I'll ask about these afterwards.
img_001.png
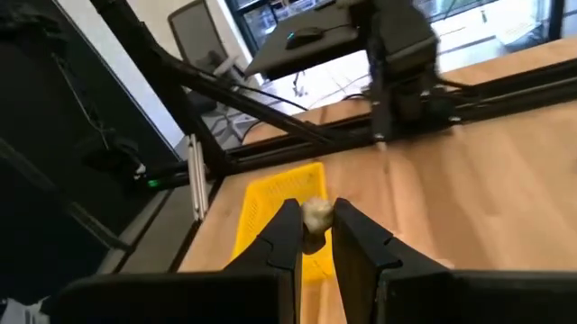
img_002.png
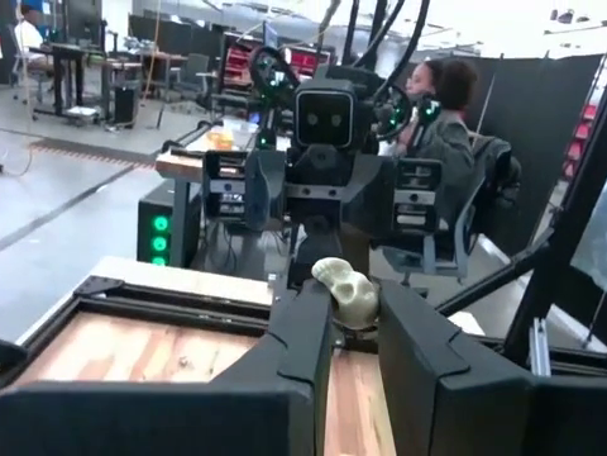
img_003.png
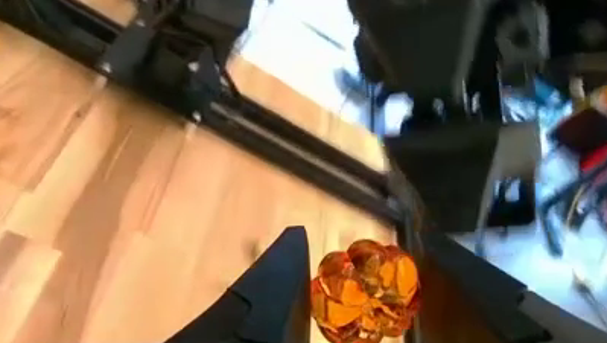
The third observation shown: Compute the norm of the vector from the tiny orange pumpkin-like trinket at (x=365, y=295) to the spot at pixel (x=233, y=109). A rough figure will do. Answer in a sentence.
The straight-line distance between the tiny orange pumpkin-like trinket at (x=365, y=295) and the spot at pixel (x=233, y=109) is 54 centimetres.
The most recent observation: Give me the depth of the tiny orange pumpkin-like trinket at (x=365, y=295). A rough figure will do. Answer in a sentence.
The z-distance from the camera to the tiny orange pumpkin-like trinket at (x=365, y=295) is 9 centimetres.
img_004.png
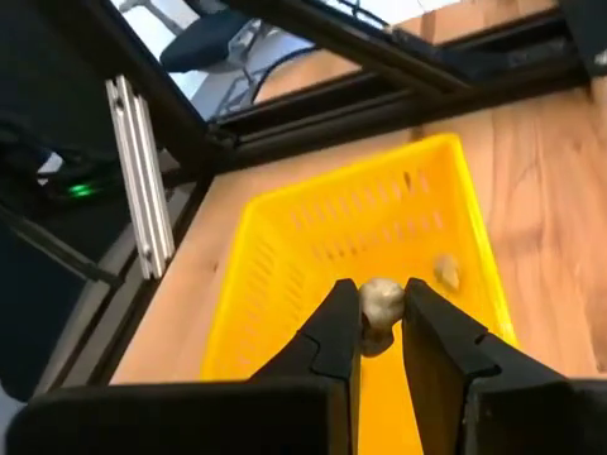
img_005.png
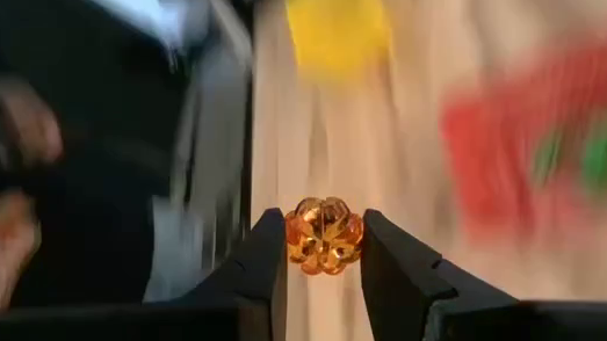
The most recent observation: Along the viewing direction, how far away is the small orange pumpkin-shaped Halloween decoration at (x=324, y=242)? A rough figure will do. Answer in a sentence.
The small orange pumpkin-shaped Halloween decoration at (x=324, y=242) appears at a camera distance of 10 centimetres.
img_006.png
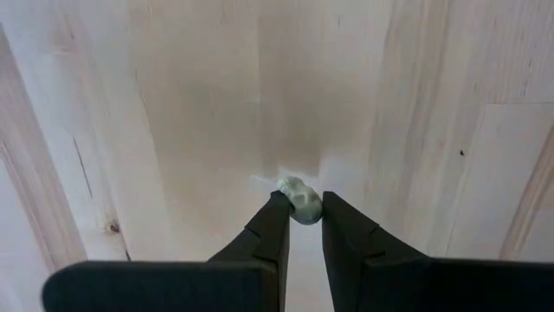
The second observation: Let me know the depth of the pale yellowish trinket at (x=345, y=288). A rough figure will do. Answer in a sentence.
The pale yellowish trinket at (x=345, y=288) appears at a camera distance of 10 centimetres.
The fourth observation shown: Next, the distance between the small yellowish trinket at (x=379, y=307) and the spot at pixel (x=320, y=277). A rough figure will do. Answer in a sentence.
The actual distance between the small yellowish trinket at (x=379, y=307) and the spot at pixel (x=320, y=277) is close to 14 centimetres.
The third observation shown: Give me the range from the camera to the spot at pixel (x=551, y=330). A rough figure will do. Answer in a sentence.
The range from the camera to the spot at pixel (x=551, y=330) is 6 centimetres.
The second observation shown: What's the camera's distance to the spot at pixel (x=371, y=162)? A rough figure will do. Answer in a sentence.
The spot at pixel (x=371, y=162) is at a depth of 30 centimetres.
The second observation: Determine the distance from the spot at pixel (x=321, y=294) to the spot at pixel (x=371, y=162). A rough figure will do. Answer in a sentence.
A straight line from the spot at pixel (x=321, y=294) to the spot at pixel (x=371, y=162) would be 22 centimetres long.
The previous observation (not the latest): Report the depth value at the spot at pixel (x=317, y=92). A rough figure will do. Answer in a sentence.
The spot at pixel (x=317, y=92) sits 49 centimetres from the camera.
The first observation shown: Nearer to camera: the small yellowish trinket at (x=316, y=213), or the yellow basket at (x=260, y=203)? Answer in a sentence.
Between the yellow basket at (x=260, y=203) and the small yellowish trinket at (x=316, y=213), the nearer to the camera turns out to be the small yellowish trinket.
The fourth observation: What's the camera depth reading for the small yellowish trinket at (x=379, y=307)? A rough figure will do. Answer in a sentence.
The camera is separated from the small yellowish trinket at (x=379, y=307) by 10 centimetres.
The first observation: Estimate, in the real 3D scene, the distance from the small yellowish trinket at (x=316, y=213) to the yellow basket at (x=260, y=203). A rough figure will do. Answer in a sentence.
The Euclidean distance from the small yellowish trinket at (x=316, y=213) to the yellow basket at (x=260, y=203) measures 32 centimetres.
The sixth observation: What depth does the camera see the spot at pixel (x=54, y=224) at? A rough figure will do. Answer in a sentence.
The spot at pixel (x=54, y=224) is at a depth of 13 centimetres.
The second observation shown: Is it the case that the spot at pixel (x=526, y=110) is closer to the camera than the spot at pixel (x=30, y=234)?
Nope
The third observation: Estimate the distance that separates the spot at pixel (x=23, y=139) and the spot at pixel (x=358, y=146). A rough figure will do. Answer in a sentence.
Taking depth into account, the spot at pixel (x=23, y=139) and the spot at pixel (x=358, y=146) are 44 centimetres apart.
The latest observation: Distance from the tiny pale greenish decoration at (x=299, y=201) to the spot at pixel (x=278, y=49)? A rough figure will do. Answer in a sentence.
The straight-line distance between the spot at pixel (x=278, y=49) and the tiny pale greenish decoration at (x=299, y=201) is 5 centimetres.
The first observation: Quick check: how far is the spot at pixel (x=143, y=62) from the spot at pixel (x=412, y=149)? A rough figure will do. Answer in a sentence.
The real-world distance between the spot at pixel (x=143, y=62) and the spot at pixel (x=412, y=149) is approximately 43 centimetres.
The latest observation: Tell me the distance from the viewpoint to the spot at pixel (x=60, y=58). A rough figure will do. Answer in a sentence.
Looking through the camera, the spot at pixel (x=60, y=58) is about 10 centimetres away.
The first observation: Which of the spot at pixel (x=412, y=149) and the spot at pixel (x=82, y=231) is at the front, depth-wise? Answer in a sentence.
Looking at the spot at pixel (x=412, y=149) and the spot at pixel (x=82, y=231), the camera sits closer to the spot at pixel (x=412, y=149).
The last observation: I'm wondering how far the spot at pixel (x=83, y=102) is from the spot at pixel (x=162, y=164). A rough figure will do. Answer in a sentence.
Measured point to point, the spot at pixel (x=162, y=164) and the spot at pixel (x=83, y=102) are 4 centimetres apart.
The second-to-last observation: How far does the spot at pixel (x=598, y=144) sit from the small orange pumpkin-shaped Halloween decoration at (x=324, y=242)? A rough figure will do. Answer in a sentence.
A straight line from the small orange pumpkin-shaped Halloween decoration at (x=324, y=242) to the spot at pixel (x=598, y=144) would be 26 centimetres long.
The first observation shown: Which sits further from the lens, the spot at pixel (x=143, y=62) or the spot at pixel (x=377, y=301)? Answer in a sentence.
Comparing the spot at pixel (x=377, y=301) with the spot at pixel (x=143, y=62), the object at greater depth is the spot at pixel (x=143, y=62).
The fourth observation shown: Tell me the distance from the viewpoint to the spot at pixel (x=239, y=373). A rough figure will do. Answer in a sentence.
Seen from the camera, the spot at pixel (x=239, y=373) lies at a depth of 17 centimetres.
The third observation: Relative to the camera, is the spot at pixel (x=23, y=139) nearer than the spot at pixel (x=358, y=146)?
Yep
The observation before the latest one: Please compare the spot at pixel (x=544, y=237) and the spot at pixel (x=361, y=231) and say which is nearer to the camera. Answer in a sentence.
From the camera's viewpoint, the closer of the spot at pixel (x=544, y=237) and the spot at pixel (x=361, y=231) is the spot at pixel (x=361, y=231).
